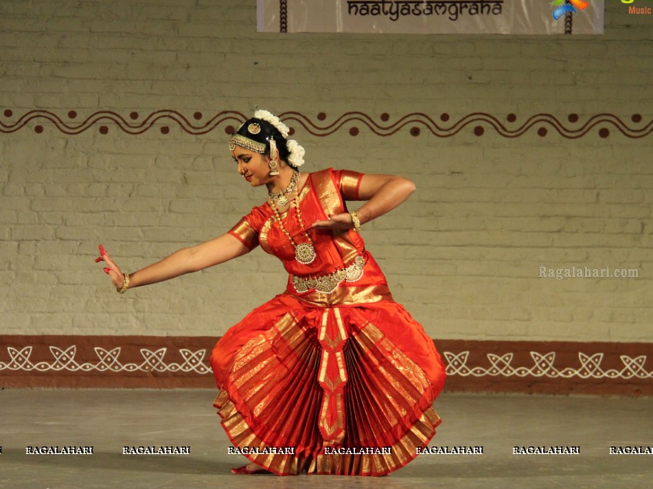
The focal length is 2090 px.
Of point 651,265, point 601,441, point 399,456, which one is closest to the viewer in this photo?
point 399,456

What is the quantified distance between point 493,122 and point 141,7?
7.73 ft

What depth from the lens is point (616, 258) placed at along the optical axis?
1309 centimetres

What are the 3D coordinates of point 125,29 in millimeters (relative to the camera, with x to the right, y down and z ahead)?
(-1279, -1371, 13288)

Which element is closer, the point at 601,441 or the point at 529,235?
the point at 601,441

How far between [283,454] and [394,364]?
53 centimetres

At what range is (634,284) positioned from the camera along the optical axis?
13092 millimetres

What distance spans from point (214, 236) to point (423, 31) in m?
1.85

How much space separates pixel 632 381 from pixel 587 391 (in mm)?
287

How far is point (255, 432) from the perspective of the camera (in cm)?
767

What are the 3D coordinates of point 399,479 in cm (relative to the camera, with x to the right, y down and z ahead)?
(27, 85, 754)

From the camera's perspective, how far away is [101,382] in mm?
13279

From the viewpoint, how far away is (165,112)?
13328 mm

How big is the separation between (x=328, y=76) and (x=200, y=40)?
847mm

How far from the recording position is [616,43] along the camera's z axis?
13.1 metres

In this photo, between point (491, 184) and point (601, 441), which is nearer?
point (601, 441)

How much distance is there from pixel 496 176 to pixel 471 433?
11.1ft

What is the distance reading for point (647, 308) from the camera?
1308 cm

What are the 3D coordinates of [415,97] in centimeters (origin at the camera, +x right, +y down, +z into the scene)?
(57, -93, 1326)

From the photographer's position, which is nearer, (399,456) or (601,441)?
(399,456)

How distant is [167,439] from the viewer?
953cm

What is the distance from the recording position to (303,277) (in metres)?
7.91

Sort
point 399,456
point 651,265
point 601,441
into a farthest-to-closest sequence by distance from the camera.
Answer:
point 651,265 > point 601,441 > point 399,456
